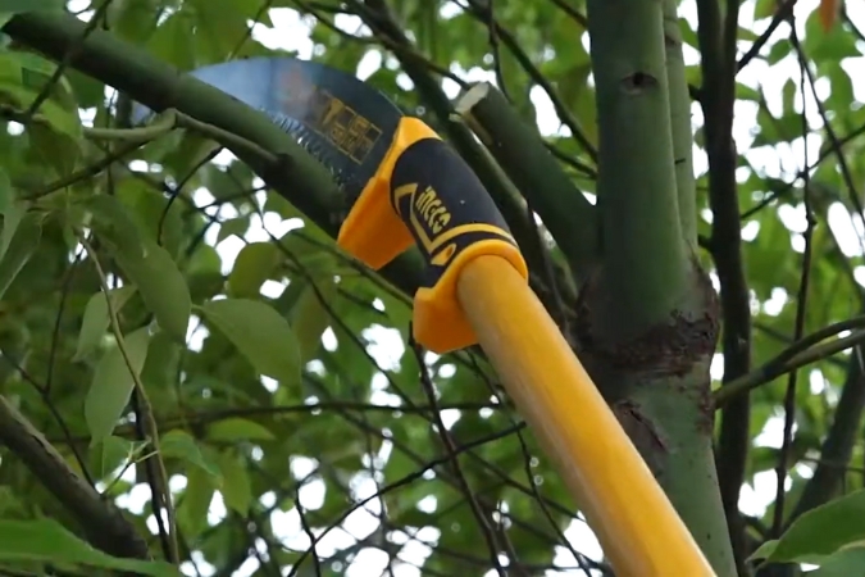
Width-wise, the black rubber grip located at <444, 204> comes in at 5 cm.
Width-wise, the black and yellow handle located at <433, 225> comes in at 9 cm.
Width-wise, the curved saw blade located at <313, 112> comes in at 6 cm.
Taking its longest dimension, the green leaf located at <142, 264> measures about 12 cm.
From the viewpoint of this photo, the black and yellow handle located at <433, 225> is 107 cm away.
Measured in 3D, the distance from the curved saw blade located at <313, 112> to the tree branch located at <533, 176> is 16 cm.
